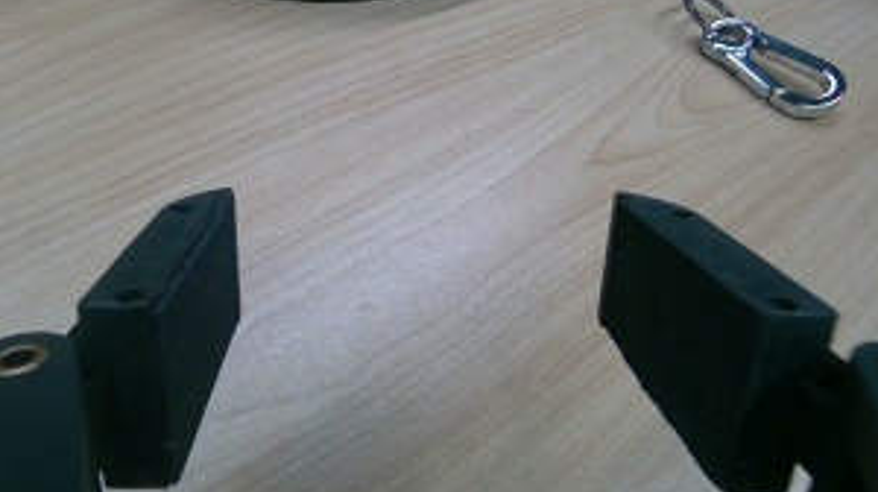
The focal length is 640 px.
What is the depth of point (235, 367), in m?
0.13
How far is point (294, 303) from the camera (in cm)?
14.4
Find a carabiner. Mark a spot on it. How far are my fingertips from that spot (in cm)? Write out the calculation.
Where the fingertips would meet: pixel (414, 241), depth ≈ 11.4 cm
Carabiner: pixel (736, 42), depth ≈ 22.1 cm
Ahead = object depth - fingertip depth = 22.1 - 11.4 = 10.7 cm
Right of the fingertips ≈ 12.2 cm
Down from the fingertips ≈ -6.2 cm
Distance = √(ahead² + right² + down²) = √(10.7² + 12.2² + (-6.2)²) = 17.4 cm
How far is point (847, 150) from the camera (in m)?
0.20
